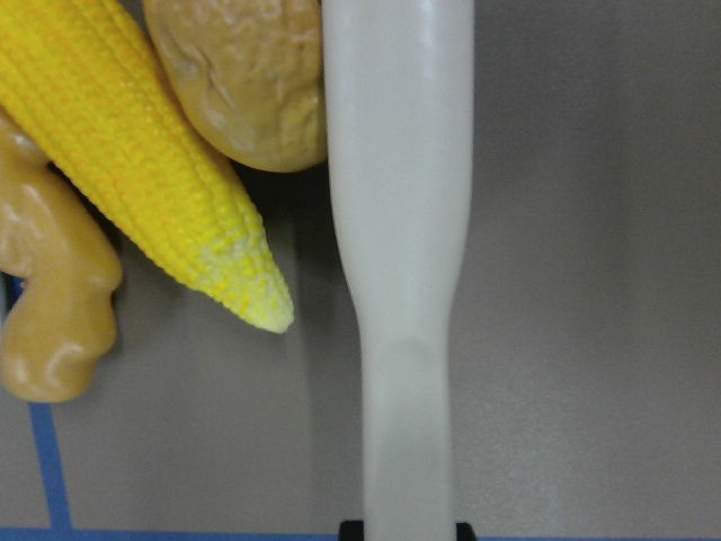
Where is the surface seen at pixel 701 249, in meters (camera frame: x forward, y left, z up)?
(0.201, -0.131, 0.007)

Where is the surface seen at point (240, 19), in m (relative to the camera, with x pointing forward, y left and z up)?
(0.130, 0.030, 0.062)

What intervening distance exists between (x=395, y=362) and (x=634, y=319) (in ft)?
0.430

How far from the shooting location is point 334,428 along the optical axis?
0.225 m

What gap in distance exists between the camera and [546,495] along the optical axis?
0.753 ft

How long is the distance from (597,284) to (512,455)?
82 millimetres

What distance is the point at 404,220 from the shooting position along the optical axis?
0.399 feet

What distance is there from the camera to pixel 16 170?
0.179m

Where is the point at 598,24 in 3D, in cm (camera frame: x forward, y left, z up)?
(18.3, -8.4, 8.6)

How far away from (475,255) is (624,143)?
6.8 cm

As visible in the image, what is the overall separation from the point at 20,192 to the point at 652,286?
0.777 feet

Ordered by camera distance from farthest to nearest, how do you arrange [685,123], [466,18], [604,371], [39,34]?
[604,371] > [685,123] > [39,34] > [466,18]

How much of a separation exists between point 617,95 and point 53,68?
18.7cm

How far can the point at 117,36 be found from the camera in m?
0.155

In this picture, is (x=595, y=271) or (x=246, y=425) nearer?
(x=595, y=271)

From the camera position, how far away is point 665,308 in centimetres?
20.7

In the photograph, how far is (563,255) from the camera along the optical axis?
204 mm

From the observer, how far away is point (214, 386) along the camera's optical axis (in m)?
0.222

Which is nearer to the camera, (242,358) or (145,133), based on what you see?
(145,133)

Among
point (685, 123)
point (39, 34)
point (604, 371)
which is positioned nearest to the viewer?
point (39, 34)

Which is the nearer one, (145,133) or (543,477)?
(145,133)

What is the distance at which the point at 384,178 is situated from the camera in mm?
121

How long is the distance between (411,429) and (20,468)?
0.673 ft
